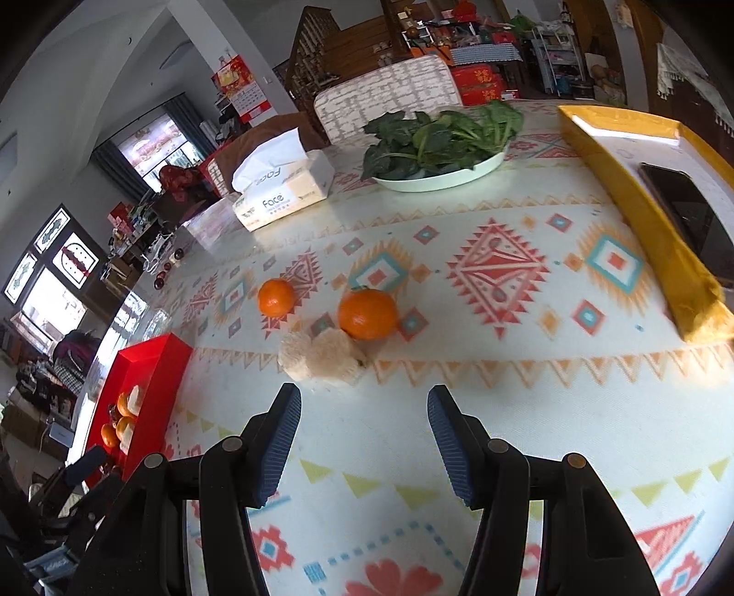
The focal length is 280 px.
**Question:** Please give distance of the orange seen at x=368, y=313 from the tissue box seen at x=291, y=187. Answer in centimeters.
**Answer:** ~26.1 centimeters.

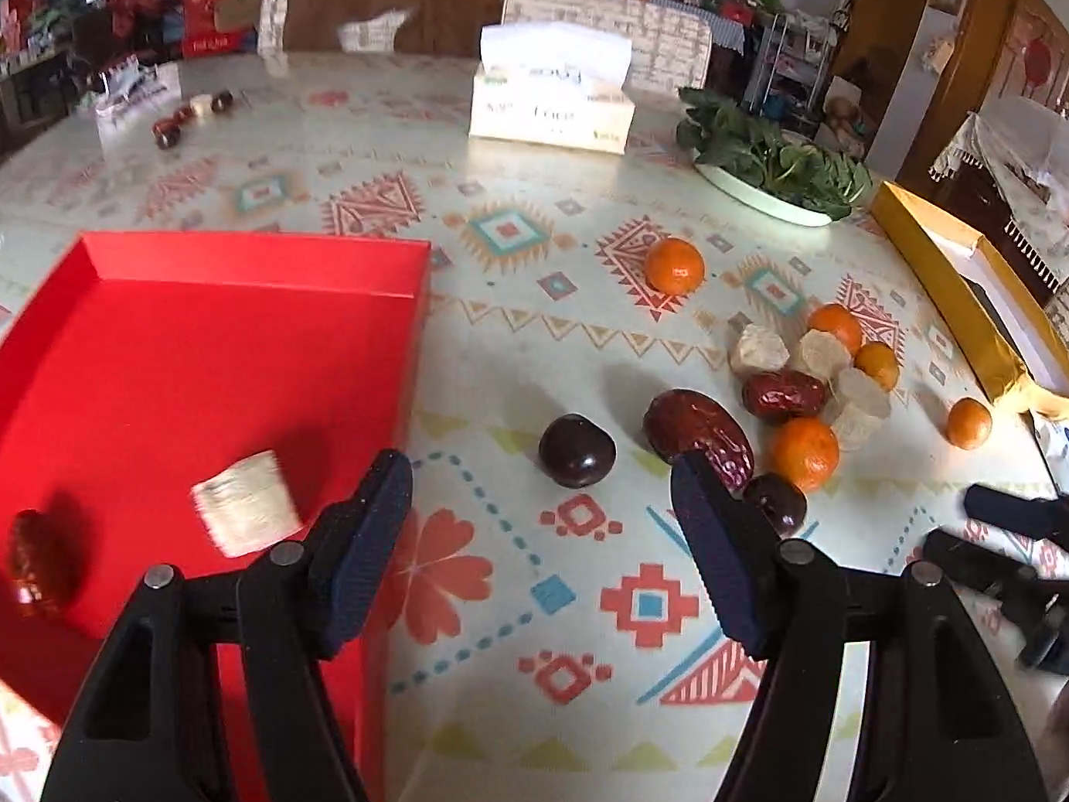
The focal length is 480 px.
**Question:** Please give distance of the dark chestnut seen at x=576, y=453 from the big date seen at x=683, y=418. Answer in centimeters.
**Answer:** ~4.4 centimeters.

